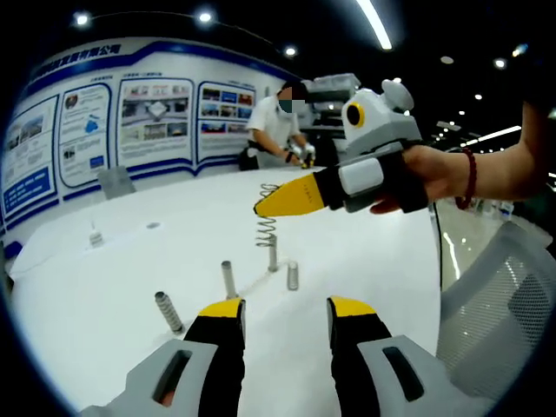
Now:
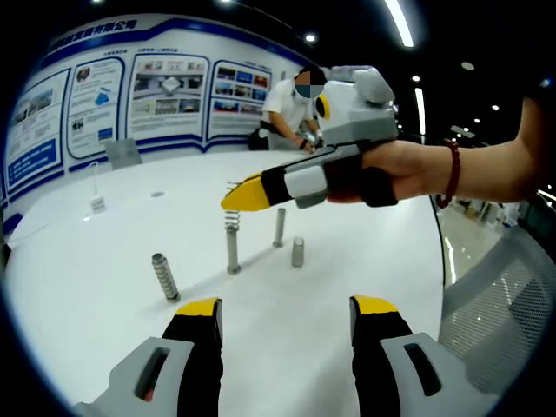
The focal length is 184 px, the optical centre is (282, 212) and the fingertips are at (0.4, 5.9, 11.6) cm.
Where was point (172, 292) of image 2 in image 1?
[177, 325]
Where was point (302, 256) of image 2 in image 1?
[297, 279]
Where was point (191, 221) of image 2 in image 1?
[188, 252]
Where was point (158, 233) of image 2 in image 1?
[157, 266]
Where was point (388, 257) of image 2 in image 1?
[384, 269]
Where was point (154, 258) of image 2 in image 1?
[156, 296]
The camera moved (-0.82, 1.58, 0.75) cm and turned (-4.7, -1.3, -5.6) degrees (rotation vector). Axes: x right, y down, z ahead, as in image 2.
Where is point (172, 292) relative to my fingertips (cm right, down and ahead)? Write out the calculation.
In image 1: (177, 325)
Lens distortion: too large to triangulate
Depth: about 15.1 cm
Right of the camera: about -11.2 cm
Down from the camera: about 8.1 cm
From the fingertips = (right, down, depth) - fingertips = (-11.2, 8.1, 15.1) - (0.4, 5.9, 11.6) = (-11.6, 2.2, 3.5) cm
Is that point where the fingertips would close? no
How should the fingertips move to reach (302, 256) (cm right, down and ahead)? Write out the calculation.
In image 1: (297, 279)
Lens distortion: small
Without the rotation = (297, 279) rotated by (4.7, 1.3, 5.6) degrees = (295, 264)
Disparity in y = 264 - 256 = 8 px, too small to triangulate
Depth: about 24.5 cm
Right of the camera: about 2.8 cm
Down from the camera: about 6.0 cm
From the fingertips = (right, down, depth) - fingertips = (2.8, 6.0, 24.5) - (0.4, 5.9, 11.6) = (2.4, 0.1, 12.9) cm
Is that point where the fingertips would close? no
